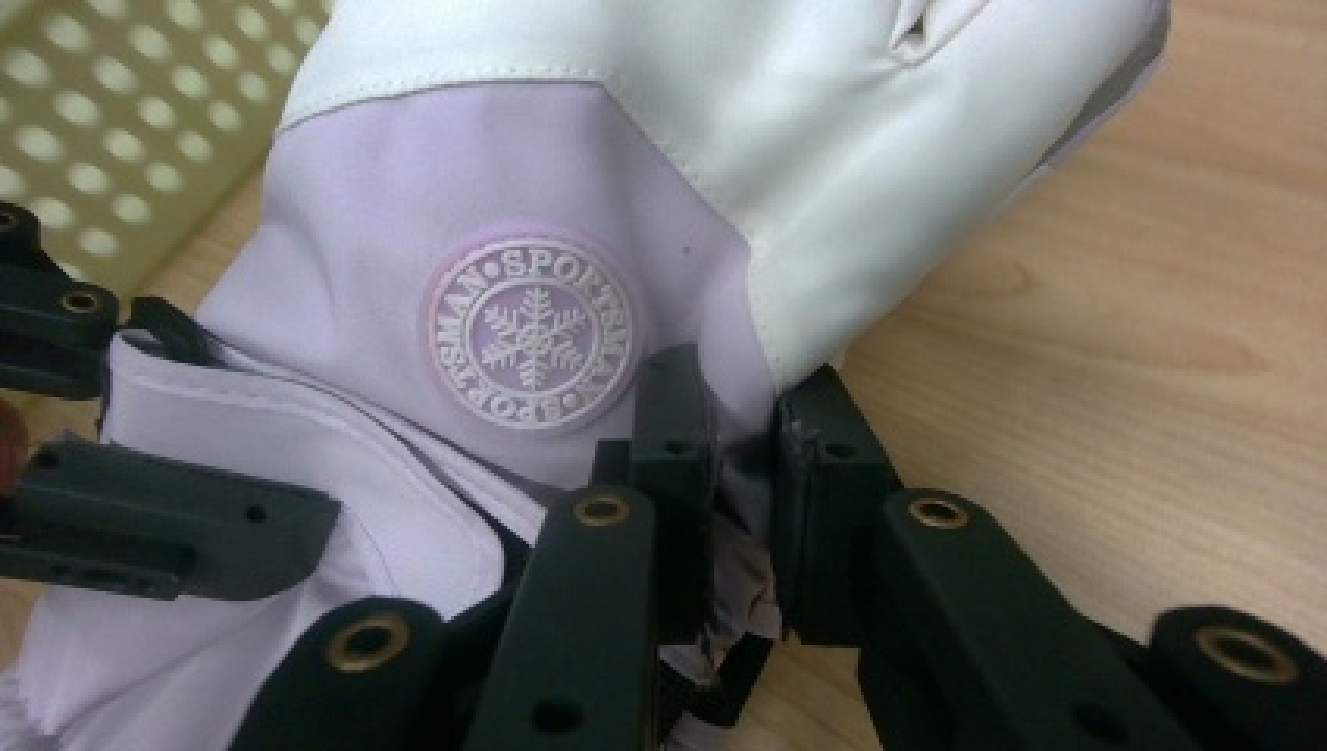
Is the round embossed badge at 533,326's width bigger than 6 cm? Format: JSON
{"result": false}
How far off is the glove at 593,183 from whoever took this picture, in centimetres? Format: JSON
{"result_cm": 8.0}
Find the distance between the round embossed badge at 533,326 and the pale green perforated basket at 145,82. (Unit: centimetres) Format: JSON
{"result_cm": 21.9}
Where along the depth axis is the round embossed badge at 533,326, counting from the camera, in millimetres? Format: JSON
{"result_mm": 84}
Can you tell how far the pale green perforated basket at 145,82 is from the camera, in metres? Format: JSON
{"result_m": 0.217}
